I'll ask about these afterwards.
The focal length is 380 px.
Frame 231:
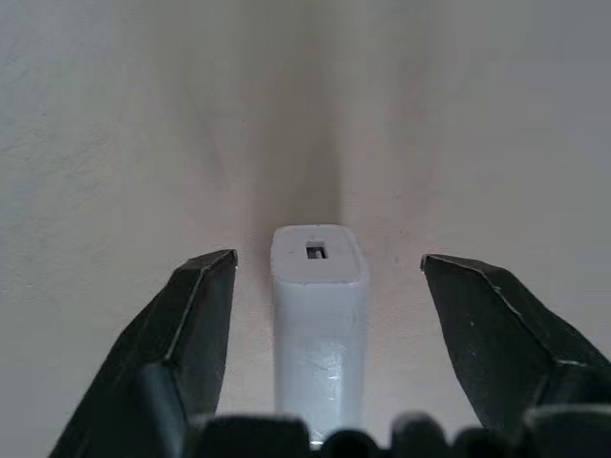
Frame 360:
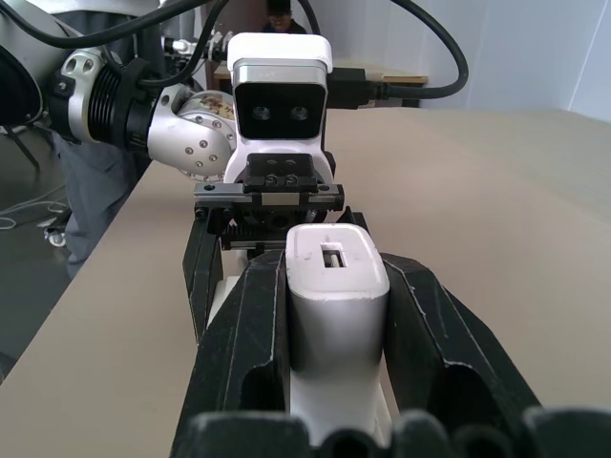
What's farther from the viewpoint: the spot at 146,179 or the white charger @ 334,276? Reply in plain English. Of the spot at 146,179 and the white charger @ 334,276, the one farther from the camera is the spot at 146,179.
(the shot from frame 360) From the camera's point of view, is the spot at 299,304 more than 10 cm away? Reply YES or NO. NO
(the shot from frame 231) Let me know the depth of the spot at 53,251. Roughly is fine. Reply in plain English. In camera coordinates, the spot at 53,251 has a depth of 12 cm.
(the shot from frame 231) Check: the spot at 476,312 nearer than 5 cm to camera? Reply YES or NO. NO
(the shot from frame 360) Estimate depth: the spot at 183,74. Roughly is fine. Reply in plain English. In camera coordinates, the spot at 183,74 has a depth of 23 cm.
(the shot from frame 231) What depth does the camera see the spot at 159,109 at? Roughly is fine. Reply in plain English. The image puts the spot at 159,109 at a depth of 11 cm.
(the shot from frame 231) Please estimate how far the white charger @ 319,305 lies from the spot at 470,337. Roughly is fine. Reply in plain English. The estimated distance from the spot at 470,337 to the white charger @ 319,305 is 3 cm.
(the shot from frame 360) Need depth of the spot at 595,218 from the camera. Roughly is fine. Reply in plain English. The spot at 595,218 lies at roughly 33 cm from the camera.
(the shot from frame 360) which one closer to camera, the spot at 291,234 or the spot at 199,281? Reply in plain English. Between the spot at 291,234 and the spot at 199,281, the lens is nearest to the spot at 291,234.
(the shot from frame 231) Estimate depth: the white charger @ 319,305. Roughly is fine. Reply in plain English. The white charger @ 319,305 is at a depth of 9 cm.
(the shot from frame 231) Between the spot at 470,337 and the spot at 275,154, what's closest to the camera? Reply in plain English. Between the spot at 275,154 and the spot at 470,337, the nearer to the camera turns out to be the spot at 470,337.
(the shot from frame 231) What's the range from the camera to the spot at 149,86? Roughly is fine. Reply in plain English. The distance from the camera to the spot at 149,86 comes out to 11 cm.
